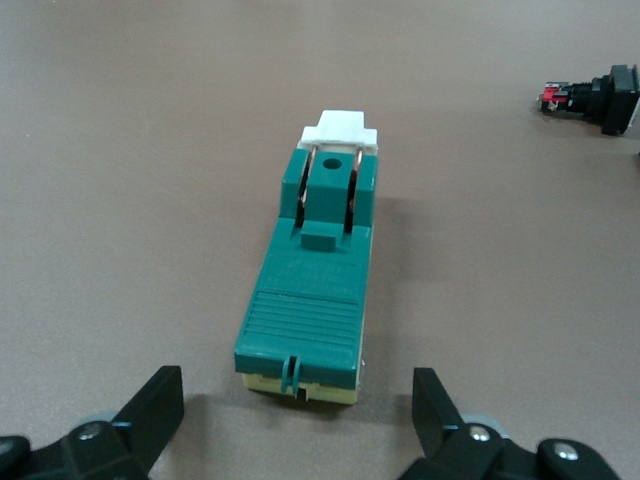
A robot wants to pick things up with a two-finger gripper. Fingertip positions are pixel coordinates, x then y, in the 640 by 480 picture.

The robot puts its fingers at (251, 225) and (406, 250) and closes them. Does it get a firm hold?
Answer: Yes

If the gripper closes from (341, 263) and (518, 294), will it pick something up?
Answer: No

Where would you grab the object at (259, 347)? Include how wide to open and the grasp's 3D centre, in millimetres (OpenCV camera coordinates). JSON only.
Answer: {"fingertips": [[254, 242], [393, 256]], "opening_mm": 66, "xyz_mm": [0, 2, 182]}

